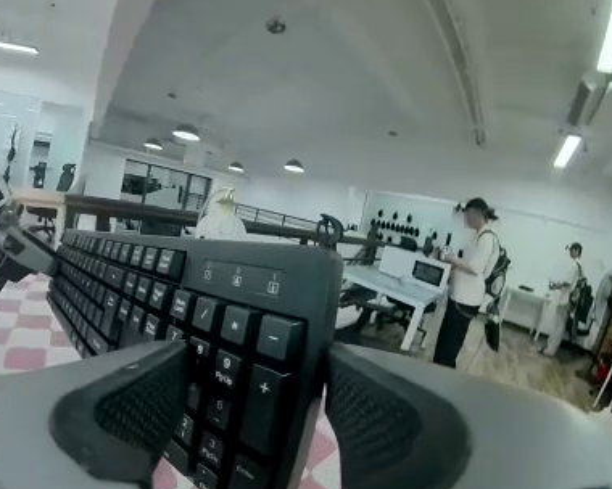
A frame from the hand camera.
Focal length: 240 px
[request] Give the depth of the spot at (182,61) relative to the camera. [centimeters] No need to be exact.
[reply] 327 cm
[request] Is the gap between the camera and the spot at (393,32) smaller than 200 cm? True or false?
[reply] False
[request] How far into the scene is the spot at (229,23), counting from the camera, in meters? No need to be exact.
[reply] 2.46 m
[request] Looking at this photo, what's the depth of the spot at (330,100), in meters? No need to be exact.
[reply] 4.49 m
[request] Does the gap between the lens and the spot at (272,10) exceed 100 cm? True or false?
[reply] True
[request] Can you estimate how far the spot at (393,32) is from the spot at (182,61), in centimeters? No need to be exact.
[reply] 344 cm
